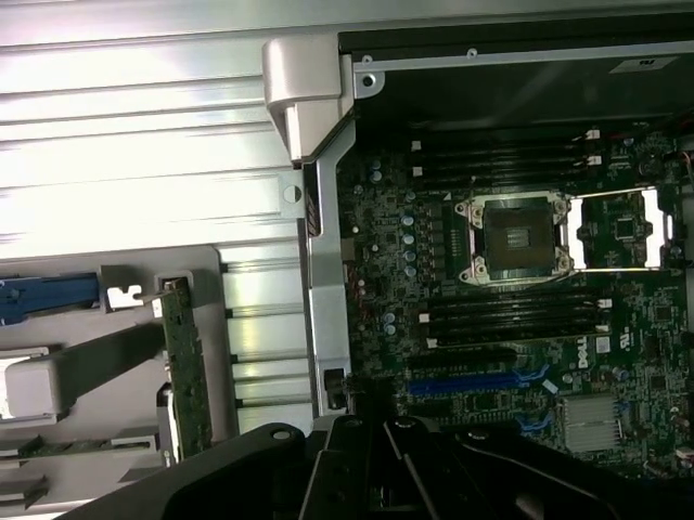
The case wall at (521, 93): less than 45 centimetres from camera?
yes
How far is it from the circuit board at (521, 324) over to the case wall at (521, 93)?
around 18.3 centimetres
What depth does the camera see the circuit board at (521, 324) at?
around 35.2 centimetres
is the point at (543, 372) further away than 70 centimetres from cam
no
